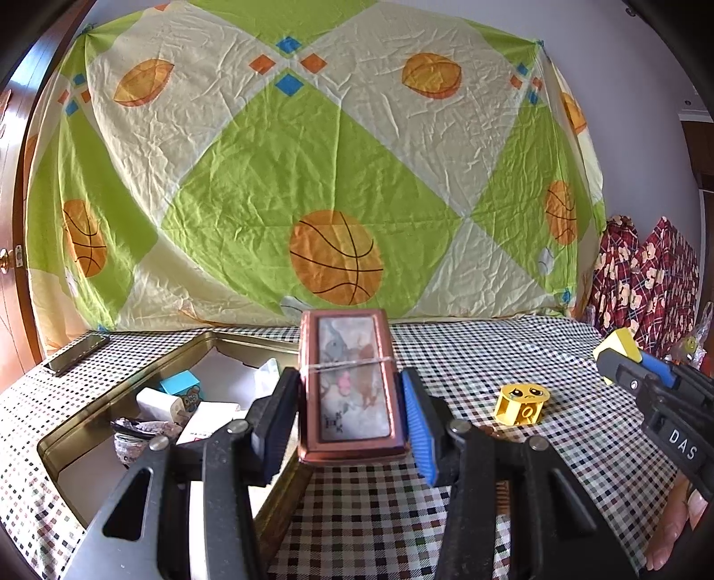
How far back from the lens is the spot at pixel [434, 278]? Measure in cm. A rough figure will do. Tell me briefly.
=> The spot at pixel [434, 278] sits 48 cm from the camera.
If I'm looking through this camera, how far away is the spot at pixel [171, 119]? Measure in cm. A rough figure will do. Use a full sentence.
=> From the viewpoint of this photo, the spot at pixel [171, 119] is 31 cm away.
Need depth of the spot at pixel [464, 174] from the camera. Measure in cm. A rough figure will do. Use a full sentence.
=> Along the camera's viewing axis, the spot at pixel [464, 174] is 43 cm out.
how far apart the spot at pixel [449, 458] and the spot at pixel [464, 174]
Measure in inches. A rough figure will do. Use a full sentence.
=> The spot at pixel [449, 458] and the spot at pixel [464, 174] sit about 20 in from each other.
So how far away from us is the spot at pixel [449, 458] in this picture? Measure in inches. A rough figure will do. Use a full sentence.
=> From the viewpoint of this photo, the spot at pixel [449, 458] is 3 in away.
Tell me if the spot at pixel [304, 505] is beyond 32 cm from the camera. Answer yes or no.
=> no
